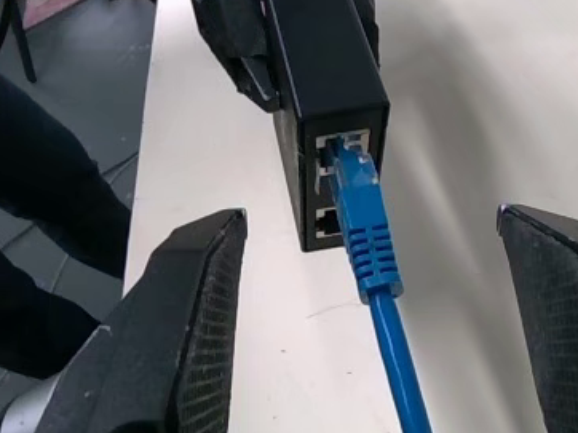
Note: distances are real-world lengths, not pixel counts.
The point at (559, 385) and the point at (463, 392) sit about 12.3 centimetres from each other.
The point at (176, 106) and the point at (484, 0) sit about 16.6 centimetres from each other.
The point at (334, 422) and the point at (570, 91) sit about 15.6 centimetres from each other.
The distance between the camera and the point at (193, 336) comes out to 6.9 centimetres.
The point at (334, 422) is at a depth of 20.9 centimetres.
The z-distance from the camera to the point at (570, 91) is 24.6 centimetres.
